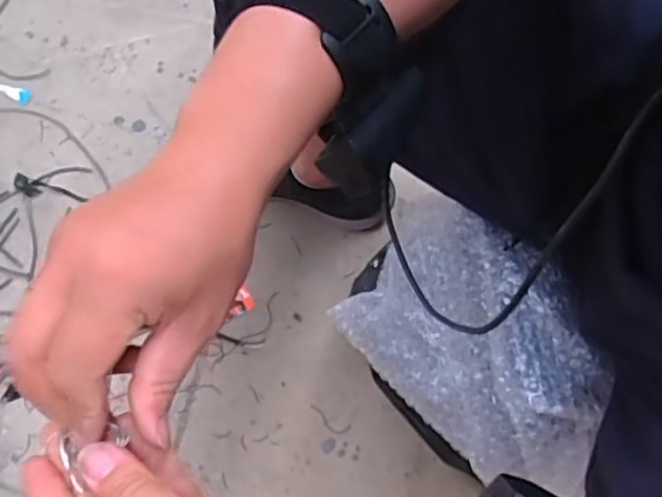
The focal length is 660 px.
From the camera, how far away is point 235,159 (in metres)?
0.266

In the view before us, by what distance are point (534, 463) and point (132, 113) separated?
0.656 m

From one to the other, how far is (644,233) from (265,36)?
24.6 cm

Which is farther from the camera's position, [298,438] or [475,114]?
[298,438]

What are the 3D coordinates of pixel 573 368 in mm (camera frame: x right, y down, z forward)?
(193, 97, 543)

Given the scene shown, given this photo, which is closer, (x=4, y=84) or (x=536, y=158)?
(x=536, y=158)

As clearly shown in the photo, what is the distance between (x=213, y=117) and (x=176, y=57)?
27.48 inches

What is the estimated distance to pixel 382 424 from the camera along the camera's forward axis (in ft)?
2.563

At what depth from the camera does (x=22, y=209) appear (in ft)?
2.735

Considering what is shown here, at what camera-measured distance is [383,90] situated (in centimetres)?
33.0

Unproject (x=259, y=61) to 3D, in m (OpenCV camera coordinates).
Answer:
(-0.030, -0.079, 0.276)

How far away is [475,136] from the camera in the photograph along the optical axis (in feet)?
1.471

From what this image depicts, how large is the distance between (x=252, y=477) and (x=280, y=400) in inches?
3.76

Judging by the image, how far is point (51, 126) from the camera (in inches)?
33.93

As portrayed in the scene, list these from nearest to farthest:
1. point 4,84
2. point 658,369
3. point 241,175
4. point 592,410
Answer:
point 241,175, point 658,369, point 592,410, point 4,84

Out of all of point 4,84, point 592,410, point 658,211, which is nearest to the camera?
point 658,211

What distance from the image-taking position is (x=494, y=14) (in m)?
0.402

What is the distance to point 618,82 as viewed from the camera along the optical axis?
0.418 meters

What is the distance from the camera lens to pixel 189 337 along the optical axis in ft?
0.866

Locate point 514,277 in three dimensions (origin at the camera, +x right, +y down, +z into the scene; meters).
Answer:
(0.147, 0.024, 0.544)

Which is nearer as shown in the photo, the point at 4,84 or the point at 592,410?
the point at 592,410

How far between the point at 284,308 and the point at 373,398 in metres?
0.156

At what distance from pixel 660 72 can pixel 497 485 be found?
0.288 meters
